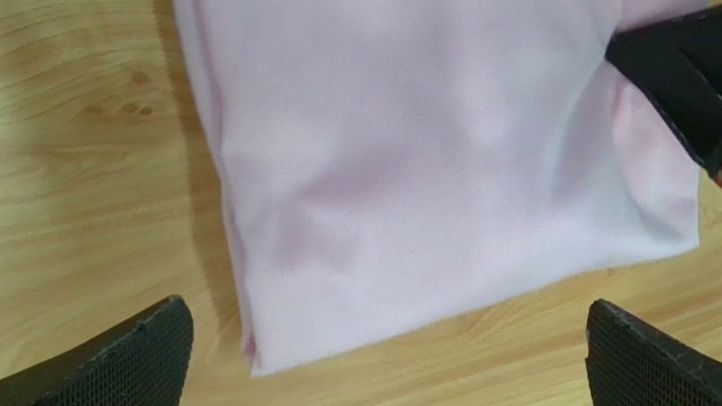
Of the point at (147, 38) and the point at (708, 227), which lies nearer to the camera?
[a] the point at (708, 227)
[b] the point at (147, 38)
b
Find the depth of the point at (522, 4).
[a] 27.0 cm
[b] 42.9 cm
a
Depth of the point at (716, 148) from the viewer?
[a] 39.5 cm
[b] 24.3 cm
b
